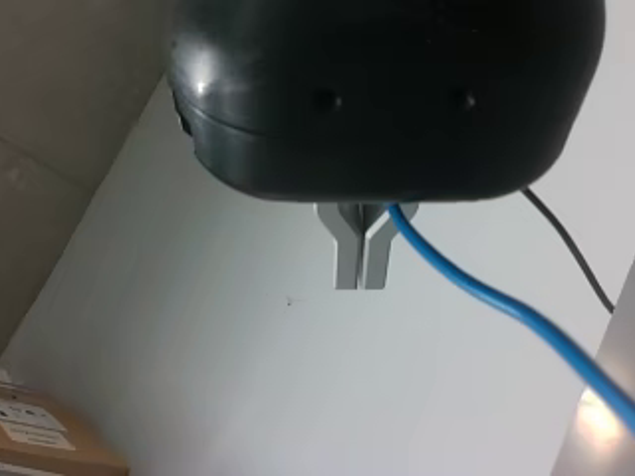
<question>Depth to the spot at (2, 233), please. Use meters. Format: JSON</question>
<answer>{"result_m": 2.008}</answer>
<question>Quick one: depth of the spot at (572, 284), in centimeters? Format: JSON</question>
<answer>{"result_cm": 94.6}</answer>
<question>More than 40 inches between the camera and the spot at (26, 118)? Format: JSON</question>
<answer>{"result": true}</answer>
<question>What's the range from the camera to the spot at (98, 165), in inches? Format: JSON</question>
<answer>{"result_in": 86.5}</answer>
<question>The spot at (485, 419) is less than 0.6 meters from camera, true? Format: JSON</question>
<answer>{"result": false}</answer>
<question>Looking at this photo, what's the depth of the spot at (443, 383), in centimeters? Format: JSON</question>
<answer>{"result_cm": 104.4}</answer>
